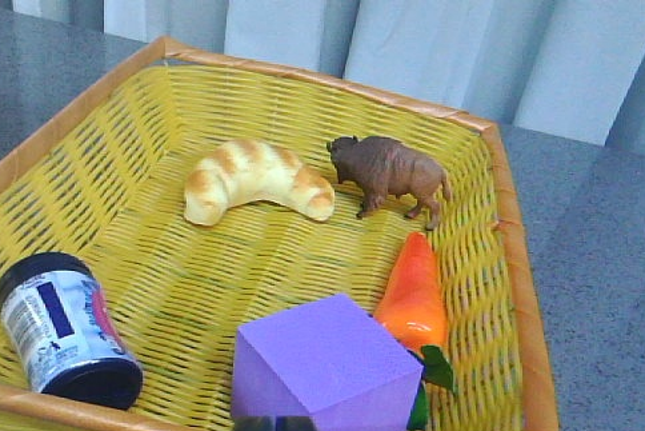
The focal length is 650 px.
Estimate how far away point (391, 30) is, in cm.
65.8
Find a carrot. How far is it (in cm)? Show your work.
Position in the image: (412, 312)
Opposite edges: (381, 299), (439, 288)
Size in the image = √((439 - 381)² + (299 - 288)²) = 59 px
Physical size ≈ 3.4 cm
Depth = focal length × physical size / size in the image = 650 × 3.4 / 59 = 37.5 cm
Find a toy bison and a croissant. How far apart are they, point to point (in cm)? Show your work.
Toy bison: at (385, 167), depth ≈ 46.2 cm
Croissant: at (248, 170), depth ≈ 45.7 cm
Offset across the image ≈ 9.6 cm
Depth offset = 46.2 - 45.7 = 0.5 cm
Distance = √(offset across the image² + depth offset²) = √(9.6² + 0.5²) = 9.6 cm
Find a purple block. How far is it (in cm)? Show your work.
Position in the image: (320, 359)
Opposite edges: (238, 333), (409, 409)
Size in the image = √((409 - 238)² + (409 - 333)²) = 187 px
Physical size ≈ 8.4 cm
Depth = focal length × physical size / size in the image = 650 × 8.4 / 187 = 29.2 cm
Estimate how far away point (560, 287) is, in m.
0.478
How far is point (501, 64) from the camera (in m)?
0.681
